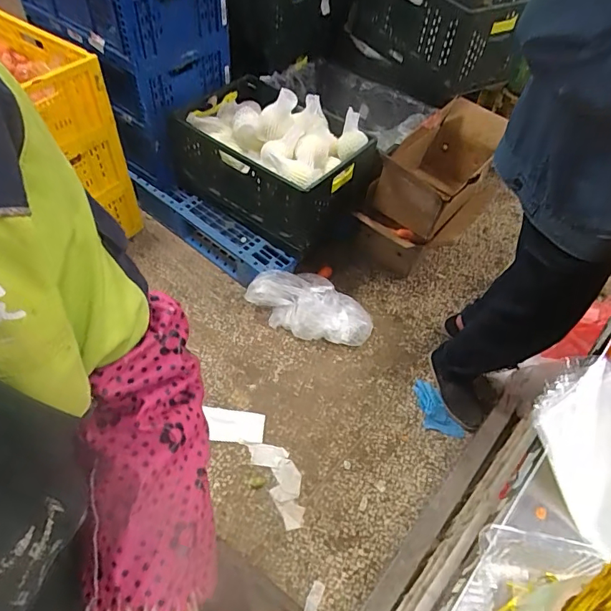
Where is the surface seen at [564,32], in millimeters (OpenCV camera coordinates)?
(345, -363, 626)

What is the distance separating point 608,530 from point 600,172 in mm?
547

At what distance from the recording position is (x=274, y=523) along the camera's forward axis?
4.098ft

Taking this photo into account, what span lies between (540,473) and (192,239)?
4.851 ft

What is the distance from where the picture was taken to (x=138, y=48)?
4.492 ft

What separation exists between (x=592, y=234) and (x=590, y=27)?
0.363m

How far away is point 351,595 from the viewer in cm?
115.7

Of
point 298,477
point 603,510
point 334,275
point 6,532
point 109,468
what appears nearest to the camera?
point 6,532

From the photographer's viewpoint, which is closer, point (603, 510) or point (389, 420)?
point (603, 510)

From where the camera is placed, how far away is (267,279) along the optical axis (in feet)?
4.942

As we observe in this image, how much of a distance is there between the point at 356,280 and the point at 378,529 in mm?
836

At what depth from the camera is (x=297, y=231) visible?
1.494 meters

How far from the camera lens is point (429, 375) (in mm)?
1522

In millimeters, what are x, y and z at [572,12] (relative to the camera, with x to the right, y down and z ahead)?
(344, -378, 606)

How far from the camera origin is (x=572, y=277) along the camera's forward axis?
0.922m

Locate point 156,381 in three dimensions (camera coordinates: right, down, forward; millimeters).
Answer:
(-115, 59, 363)

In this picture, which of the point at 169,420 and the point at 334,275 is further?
the point at 334,275

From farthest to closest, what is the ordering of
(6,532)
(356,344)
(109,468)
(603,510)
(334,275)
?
(334,275) > (356,344) > (603,510) > (109,468) > (6,532)

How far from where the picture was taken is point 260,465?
52.46 inches

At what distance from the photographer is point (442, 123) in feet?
5.417

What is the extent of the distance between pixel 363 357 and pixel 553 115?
95.4 cm

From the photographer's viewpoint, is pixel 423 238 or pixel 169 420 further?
pixel 423 238

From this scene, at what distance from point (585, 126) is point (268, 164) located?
2.831 ft
